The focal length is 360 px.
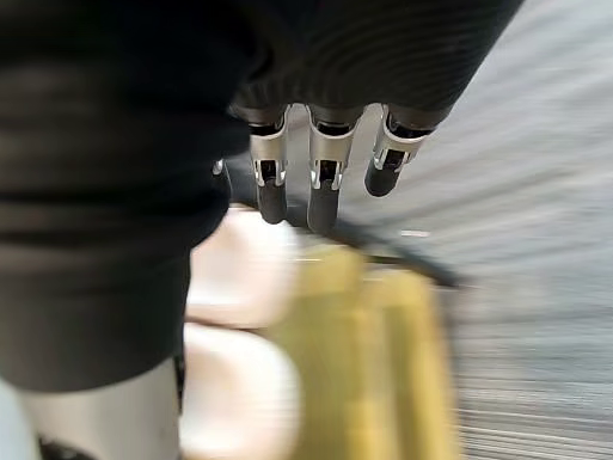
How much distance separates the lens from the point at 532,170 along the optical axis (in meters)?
0.60

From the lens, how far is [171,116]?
4.4 cm

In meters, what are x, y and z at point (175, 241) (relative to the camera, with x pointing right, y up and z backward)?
(-0.019, -0.002, -0.052)

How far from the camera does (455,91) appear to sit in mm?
82

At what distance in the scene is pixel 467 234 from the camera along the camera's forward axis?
647mm

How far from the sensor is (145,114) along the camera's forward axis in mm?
41

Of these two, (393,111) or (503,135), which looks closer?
(393,111)

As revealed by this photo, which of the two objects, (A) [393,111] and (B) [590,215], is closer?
(A) [393,111]

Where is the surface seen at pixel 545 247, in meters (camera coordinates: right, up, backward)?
(0.365, -0.027, -0.561)

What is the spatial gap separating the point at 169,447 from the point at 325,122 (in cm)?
10.2

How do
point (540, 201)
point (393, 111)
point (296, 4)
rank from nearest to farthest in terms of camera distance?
point (296, 4) → point (393, 111) → point (540, 201)

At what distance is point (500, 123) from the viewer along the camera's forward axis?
65.2 cm

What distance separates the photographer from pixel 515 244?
1.938 feet

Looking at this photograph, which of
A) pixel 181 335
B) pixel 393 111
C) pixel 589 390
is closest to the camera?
pixel 181 335

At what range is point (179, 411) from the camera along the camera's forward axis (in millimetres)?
77

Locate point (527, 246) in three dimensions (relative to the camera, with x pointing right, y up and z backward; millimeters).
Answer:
(349, -26, -579)

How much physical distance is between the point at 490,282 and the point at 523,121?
282 millimetres

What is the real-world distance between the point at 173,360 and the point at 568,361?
61.2 centimetres

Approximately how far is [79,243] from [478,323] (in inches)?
25.88

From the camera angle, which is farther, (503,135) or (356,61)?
(503,135)

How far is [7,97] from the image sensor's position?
0.112 feet

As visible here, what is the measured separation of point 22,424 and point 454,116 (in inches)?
31.18

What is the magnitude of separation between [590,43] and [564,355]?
0.49 metres
